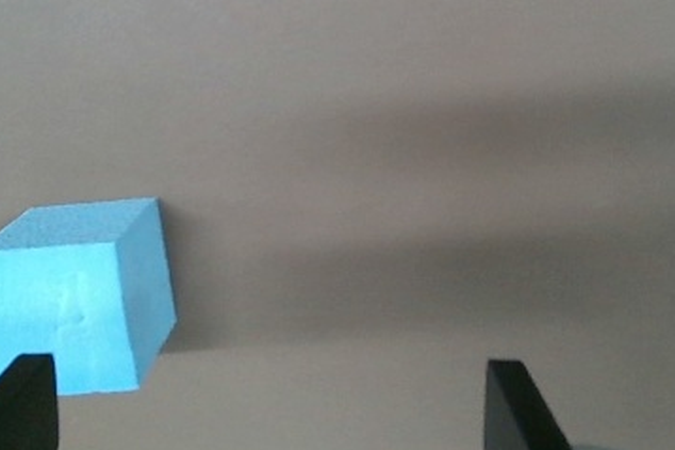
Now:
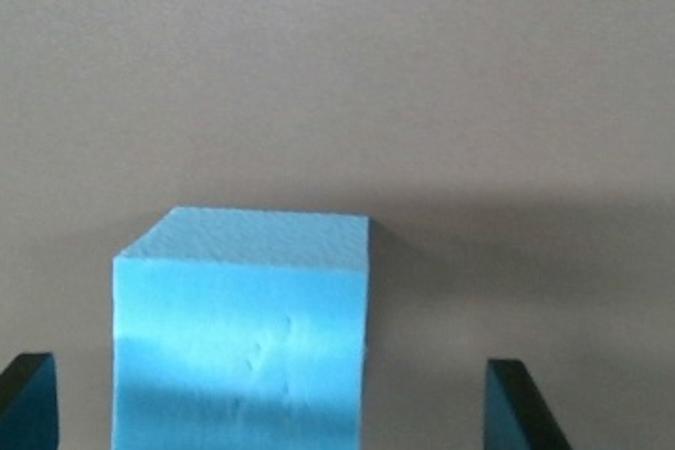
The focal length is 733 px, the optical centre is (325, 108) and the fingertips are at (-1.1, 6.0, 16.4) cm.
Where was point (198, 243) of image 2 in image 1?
[25, 236]
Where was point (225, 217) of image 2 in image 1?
[57, 212]
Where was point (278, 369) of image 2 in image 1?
[74, 327]
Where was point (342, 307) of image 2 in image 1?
[104, 274]
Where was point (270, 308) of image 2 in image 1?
[64, 280]
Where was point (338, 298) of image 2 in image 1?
[100, 267]
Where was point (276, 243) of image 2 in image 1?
[75, 229]
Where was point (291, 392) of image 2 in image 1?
[86, 344]
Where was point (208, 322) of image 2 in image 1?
[30, 296]
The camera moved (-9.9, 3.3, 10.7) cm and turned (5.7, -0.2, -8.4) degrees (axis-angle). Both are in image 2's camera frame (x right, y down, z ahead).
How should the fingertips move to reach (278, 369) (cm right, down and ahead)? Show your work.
Match in image 1: (74, 327)
Lens distortion: small
Without the rotation = (74, 327) rotated by (-5.7, 0.2, 8.4) degrees = (33, 368)
Disparity in x = 33 − 278 = -245 px
Pixels from centre = 33 − 325 = -292 px
Depth = (focal length × move right − pixels from centre × move ahead) ÷ disparity = (733 × (-9.9) − (-292) × 10.7) ÷ (-245) = (-7256.7 − (-3124.4)) ÷ (-245) = -4132.3 ÷ (-245) = 16.9 cm
Right of the camera = (x − centre x) × depth ÷ focal length = (278 − 325) × 16.9 ÷ 733 = -1.1 cm
Down from the camera = (y − centre y) × depth ÷ focal length = (369 − 108) × 16.9 ÷ 733 = 6.0 cm
From the fingertips = (right, down, depth) − fingertips = (-1.1, 6.0, 16.9) − (-1.1, 6.0, 16.4) = (0.0, 0.0, 0.5) cm
Between the fingers? maybe
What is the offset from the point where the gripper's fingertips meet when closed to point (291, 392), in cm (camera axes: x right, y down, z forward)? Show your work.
Match in image 1: (86, 344)
Lens distortion: small
Without the rotation = (86, 344) rotated by (-5.7, 0.2, 8.4) degrees = (42, 388)
Disparity in x = 42 − 291 = -249 px
Pixels from centre = 42 − 325 = -283 px
Depth = (focal length × move right − pixels from centre × move ahead) ÷ disparity = (733 × (-9.9) − (-283) × 10.7) ÷ (-249) = (-7256.7 − (-3028.1)) ÷ (-249) = -4228.6 ÷ (-249) = 17.0 cm
Right of the camera = (x − centre x) × depth ÷ focal length = (291 − 325) × 17.0 ÷ 733 = -0.8 cm
Down from the camera = (y − centre y) × depth ÷ focal length = (392 − 108) × 17.0 ÷ 733 = 6.6 cm
From the fingertips = (right, down, depth) − fingertips = (-0.8, 6.6, 17.0) − (-1.1, 6.0, 16.4) = (0.3, 0.6, 0.6) cm
Between the fingers? maybe
